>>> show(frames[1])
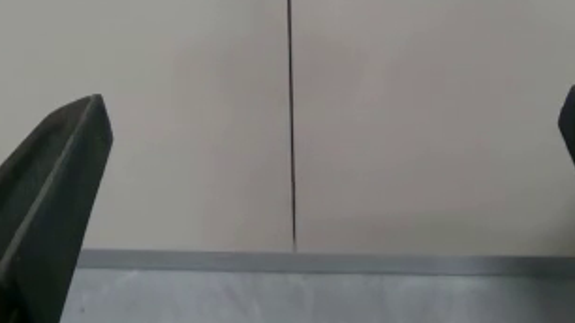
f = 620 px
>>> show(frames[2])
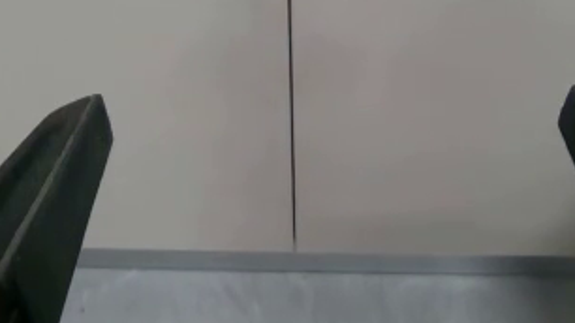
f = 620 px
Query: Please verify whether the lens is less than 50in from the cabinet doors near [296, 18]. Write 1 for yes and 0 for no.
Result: 1
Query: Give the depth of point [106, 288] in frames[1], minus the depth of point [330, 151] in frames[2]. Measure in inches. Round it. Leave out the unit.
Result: 8
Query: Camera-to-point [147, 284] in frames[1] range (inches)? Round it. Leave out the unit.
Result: 34
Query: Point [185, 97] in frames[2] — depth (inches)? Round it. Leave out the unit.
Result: 24
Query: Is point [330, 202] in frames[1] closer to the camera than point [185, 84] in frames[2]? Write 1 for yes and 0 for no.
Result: 0
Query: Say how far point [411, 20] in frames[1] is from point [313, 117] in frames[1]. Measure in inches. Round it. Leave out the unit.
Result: 6
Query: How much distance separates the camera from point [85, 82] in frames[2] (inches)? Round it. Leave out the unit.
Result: 24
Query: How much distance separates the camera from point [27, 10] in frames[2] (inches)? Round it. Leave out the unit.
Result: 22
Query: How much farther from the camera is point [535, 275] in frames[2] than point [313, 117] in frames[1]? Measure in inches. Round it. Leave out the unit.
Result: 9
